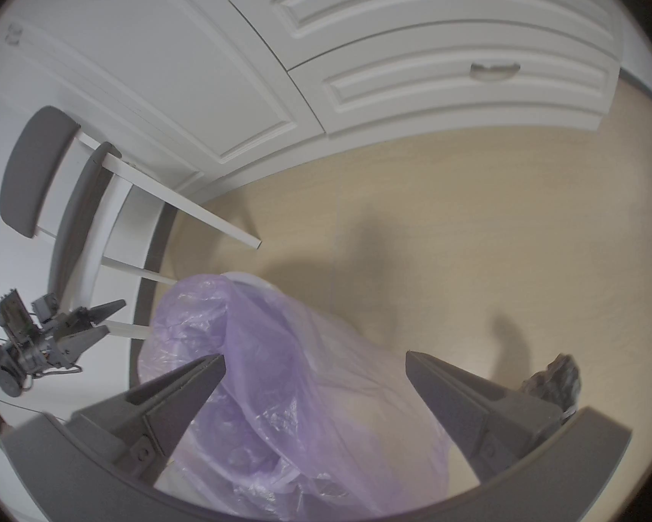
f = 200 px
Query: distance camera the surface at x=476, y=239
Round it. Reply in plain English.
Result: Its depth is about 31 cm.
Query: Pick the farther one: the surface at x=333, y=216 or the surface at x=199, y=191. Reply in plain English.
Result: The farther one is the surface at x=199, y=191.
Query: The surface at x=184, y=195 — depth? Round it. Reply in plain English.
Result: That's 72 cm.
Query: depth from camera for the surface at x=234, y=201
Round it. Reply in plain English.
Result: 68 cm or so.
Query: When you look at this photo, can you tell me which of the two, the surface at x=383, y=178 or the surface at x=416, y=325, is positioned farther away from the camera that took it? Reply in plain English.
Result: The surface at x=383, y=178, I'd say.
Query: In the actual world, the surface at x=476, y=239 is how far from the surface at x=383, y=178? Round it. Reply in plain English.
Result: Straight line: 24 cm.
